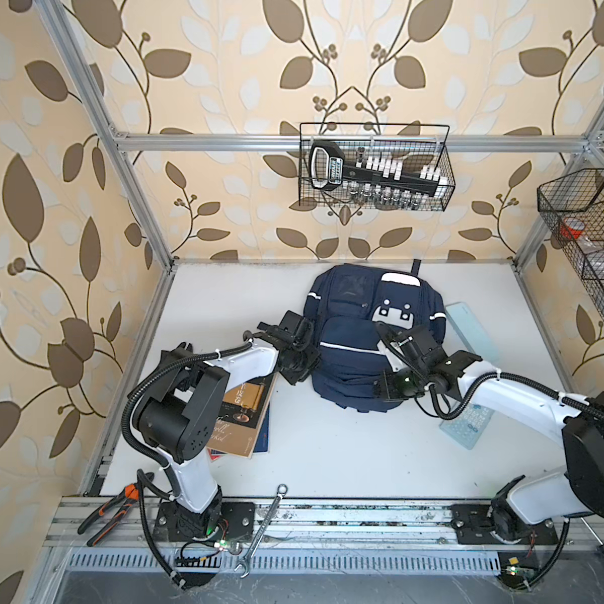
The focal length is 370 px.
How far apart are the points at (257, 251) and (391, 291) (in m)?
0.467
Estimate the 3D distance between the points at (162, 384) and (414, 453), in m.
0.593
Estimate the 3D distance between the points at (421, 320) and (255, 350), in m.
0.552
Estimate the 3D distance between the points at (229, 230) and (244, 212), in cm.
9.9
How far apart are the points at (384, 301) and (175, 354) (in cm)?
65.4
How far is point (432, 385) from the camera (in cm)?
63.7
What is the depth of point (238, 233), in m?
1.187
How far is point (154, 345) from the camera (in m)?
1.040
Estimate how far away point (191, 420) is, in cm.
48.2
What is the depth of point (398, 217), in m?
1.136
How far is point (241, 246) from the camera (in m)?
1.218
